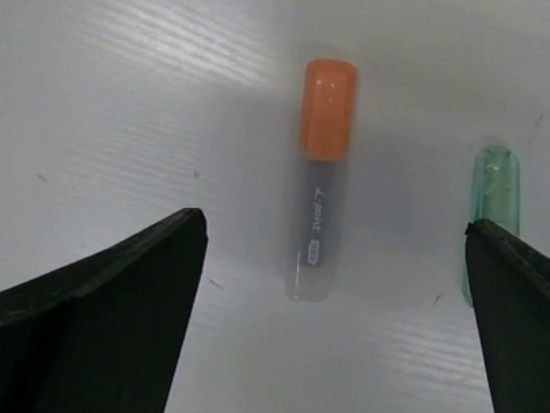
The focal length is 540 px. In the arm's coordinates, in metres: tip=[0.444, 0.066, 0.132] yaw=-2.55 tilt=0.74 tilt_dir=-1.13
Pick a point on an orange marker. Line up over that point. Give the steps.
Orange marker: at (332, 78)
Going straight down, the gripper lands at: (313, 164)
Offset right in the picture ~ 0.008 m
Offset up in the picture ~ 0.040 m
Picture right, in the arm's axes = (cos(yaw), sin(yaw)) = (cos(-2.55), sin(-2.55)) = (-0.830, -0.558)
Picture up, in the arm's axes = (-sin(yaw), cos(yaw)) = (0.558, -0.830)
Move = offset right * picture right + offset up * picture up = 0.008 * (-0.830, -0.558) + 0.040 * (0.558, -0.830) = (0.016, -0.038) m
Target = tip + move = (0.444, 0.066) + (0.016, -0.038) = (0.460, 0.028) m
Length of the move = sqrt(0.016**2 + (-0.038)**2) = 0.041 m
Already lined up (within 0.02 m)? 0.041 >= 0.02, so no
